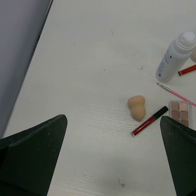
The white bottle at column 175, row 59 is positioned to the gripper's right.
The gap from the gripper tips to the pink brush at column 178, row 95 is around 28.1 cm.
The gripper's remaining advance to be level with the white bottle at column 175, row 59 is 16.4 cm.
